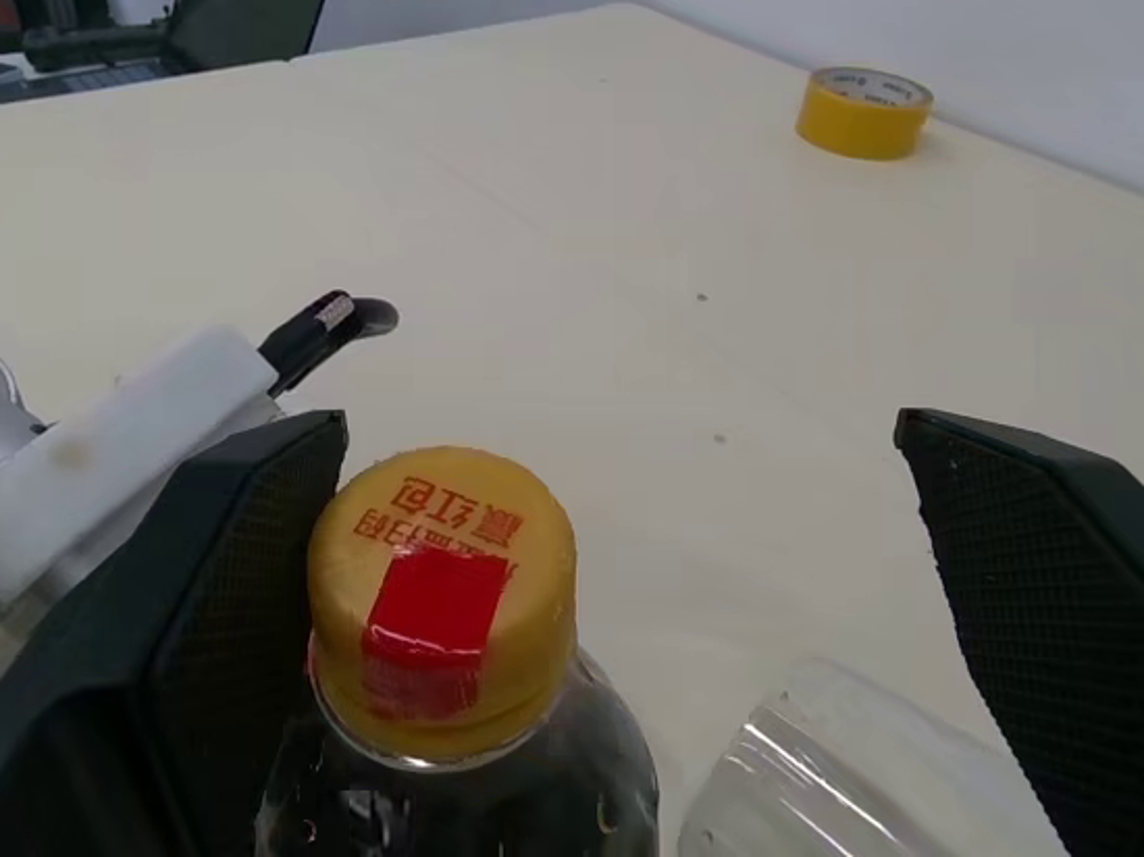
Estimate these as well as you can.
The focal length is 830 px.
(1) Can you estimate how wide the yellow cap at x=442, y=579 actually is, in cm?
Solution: about 2.6 centimetres
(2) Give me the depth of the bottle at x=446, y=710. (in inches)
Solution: about 3.1 inches
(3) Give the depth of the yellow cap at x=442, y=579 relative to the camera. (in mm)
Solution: about 82 millimetres
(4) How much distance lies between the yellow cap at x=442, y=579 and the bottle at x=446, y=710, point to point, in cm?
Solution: about 1.2 centimetres
